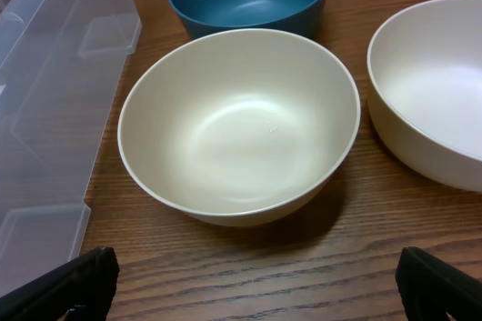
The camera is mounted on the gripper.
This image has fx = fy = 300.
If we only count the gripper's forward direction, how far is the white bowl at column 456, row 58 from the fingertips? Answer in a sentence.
The along-axis distance from the fingertips to the white bowl at column 456, row 58 works out to 213 mm.
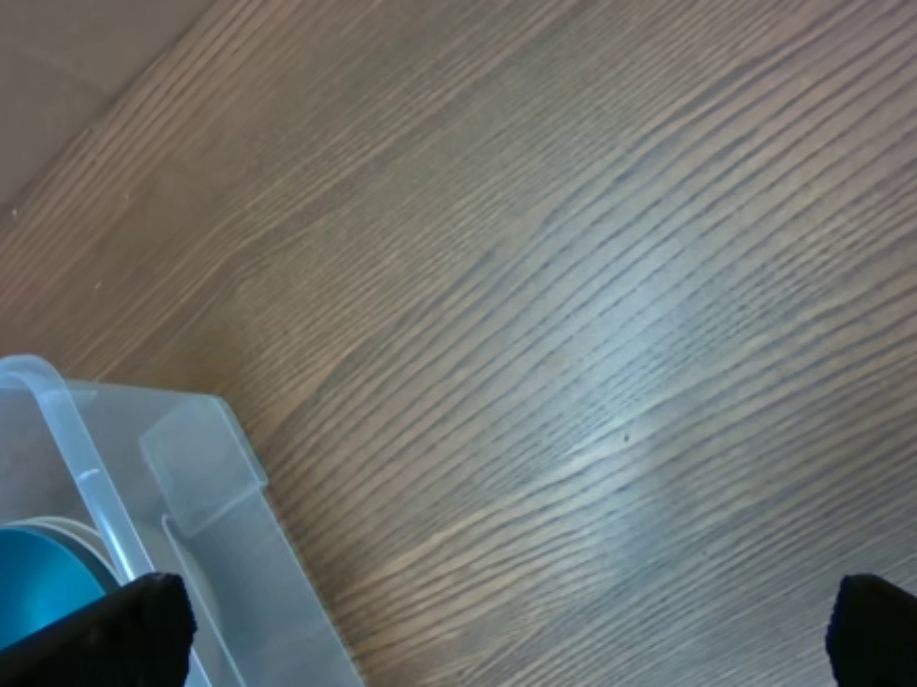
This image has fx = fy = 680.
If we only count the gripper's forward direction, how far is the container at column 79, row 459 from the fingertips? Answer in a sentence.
The along-axis distance from the fingertips to the container at column 79, row 459 works out to 182 mm.
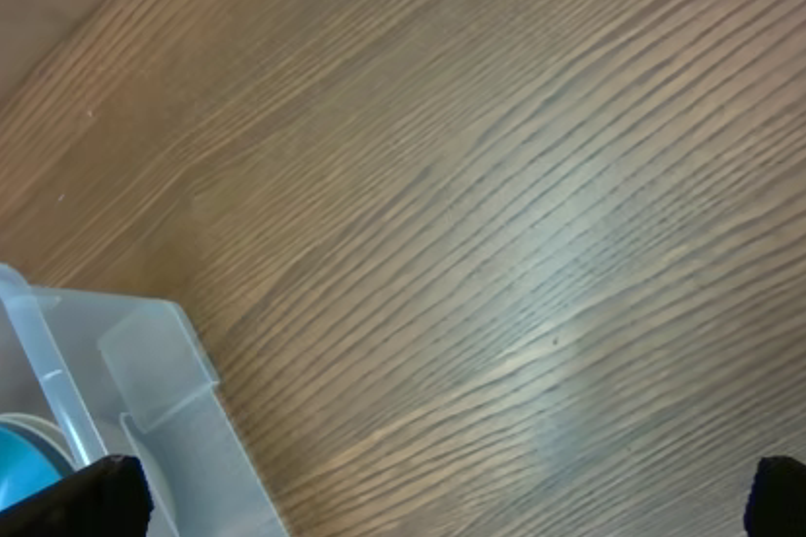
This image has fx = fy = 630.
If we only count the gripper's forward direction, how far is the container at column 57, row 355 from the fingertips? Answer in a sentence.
The along-axis distance from the fingertips to the container at column 57, row 355 works out to 185 mm.
